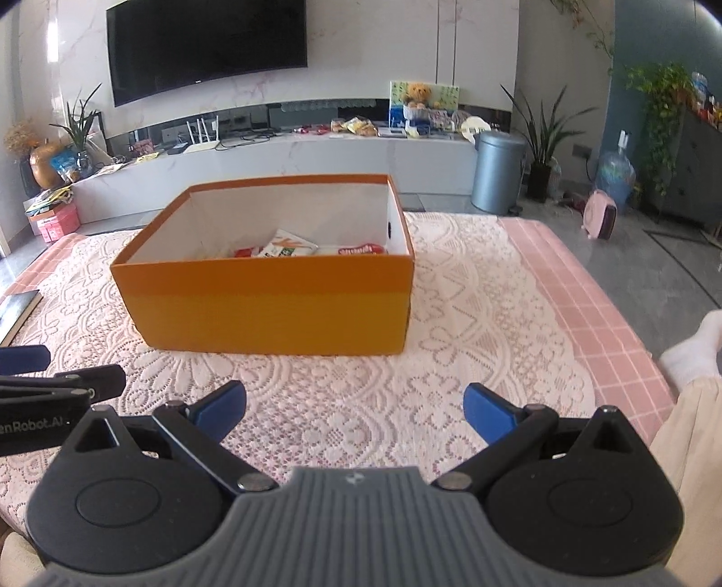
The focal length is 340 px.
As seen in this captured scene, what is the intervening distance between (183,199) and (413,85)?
5.376ft

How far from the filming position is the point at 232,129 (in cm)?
168.3

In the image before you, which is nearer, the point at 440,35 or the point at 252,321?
the point at 252,321

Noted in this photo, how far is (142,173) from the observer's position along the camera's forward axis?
1568mm

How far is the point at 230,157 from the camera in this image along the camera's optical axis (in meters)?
1.580

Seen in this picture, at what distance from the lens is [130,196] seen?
64.72 inches

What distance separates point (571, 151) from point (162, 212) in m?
2.398

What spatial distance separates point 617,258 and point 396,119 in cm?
139.6

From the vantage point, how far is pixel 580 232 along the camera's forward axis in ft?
4.905

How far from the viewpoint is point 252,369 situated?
0.330m

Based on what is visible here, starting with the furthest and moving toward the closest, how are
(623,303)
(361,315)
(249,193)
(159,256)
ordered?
(623,303)
(249,193)
(159,256)
(361,315)

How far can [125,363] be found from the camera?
0.325 m

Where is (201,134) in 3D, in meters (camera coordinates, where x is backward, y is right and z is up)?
(-1.649, -0.912, 0.996)

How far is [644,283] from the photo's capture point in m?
1.155

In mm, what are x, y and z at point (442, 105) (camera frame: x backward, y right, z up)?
(-1624, 477, 1122)

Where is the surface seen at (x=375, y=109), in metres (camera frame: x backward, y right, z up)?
(-1.717, 0.102, 1.129)

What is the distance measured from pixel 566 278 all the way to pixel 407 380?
0.331 meters

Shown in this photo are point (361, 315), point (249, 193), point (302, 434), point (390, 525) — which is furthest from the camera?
point (249, 193)

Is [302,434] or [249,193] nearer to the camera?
[302,434]

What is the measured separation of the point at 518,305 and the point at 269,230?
0.366 m

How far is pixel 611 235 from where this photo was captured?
149.7cm

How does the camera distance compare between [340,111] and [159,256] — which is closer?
[159,256]

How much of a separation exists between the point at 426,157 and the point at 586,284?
137.7cm
